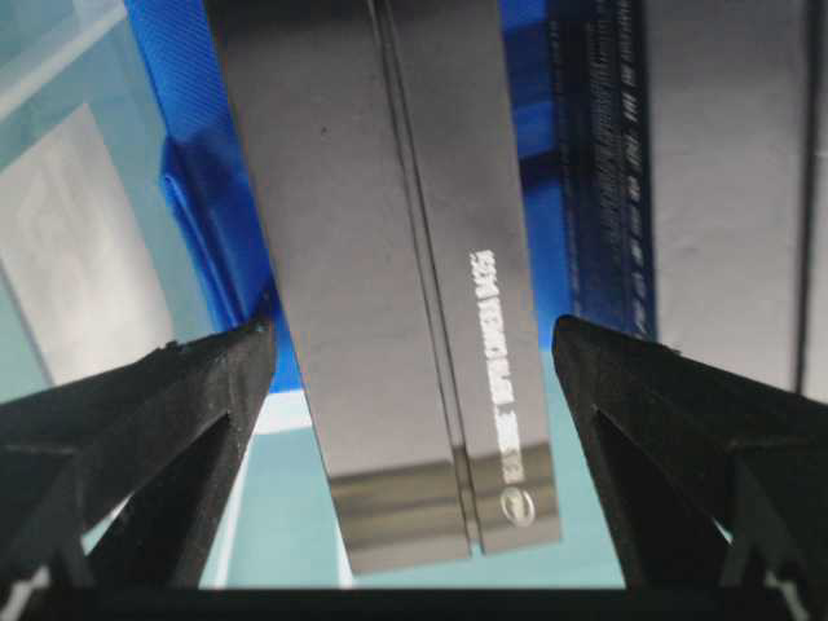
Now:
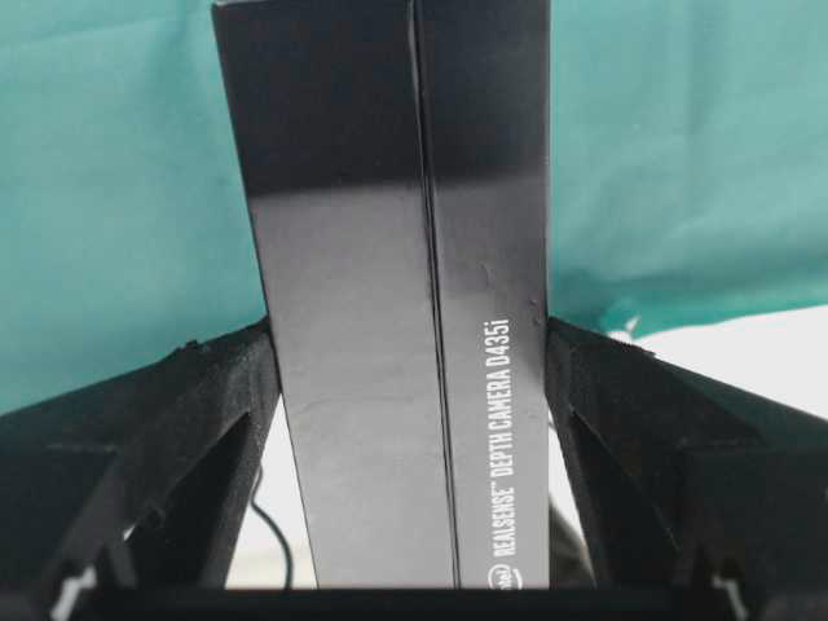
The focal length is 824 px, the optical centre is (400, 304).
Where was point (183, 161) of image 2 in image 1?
out of view
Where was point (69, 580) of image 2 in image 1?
on the gripper
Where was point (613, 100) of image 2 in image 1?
out of view
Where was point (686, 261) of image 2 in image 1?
out of view
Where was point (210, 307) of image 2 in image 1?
out of view
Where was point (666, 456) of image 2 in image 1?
on the gripper
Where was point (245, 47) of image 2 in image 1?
out of view
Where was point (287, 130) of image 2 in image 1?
out of view
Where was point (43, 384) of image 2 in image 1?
out of view
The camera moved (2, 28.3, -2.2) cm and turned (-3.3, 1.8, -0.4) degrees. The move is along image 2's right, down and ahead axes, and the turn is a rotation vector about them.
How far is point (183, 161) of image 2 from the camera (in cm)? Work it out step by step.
Same point in image 1: out of view, so can't triangulate
Depth by eye ≈ 44.9 cm
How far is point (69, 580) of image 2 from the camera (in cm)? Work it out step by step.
Same point in image 1: it moves with the camera, so can't triangulate
Depth by eye ≈ 8.8 cm
